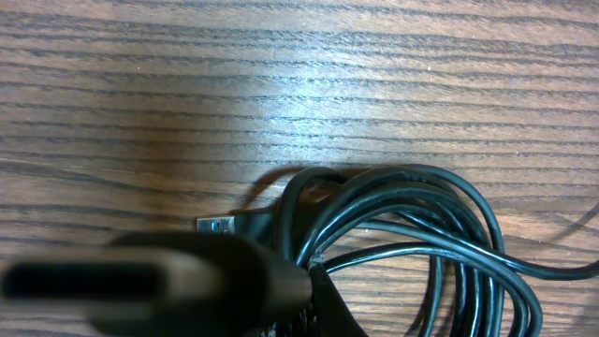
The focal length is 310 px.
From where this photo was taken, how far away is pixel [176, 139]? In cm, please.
10.4cm
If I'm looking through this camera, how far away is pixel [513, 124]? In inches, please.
5.4in
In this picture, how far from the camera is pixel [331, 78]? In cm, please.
11.4cm
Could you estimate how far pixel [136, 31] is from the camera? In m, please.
0.097m
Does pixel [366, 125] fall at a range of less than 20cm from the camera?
yep
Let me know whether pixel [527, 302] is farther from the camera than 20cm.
nope
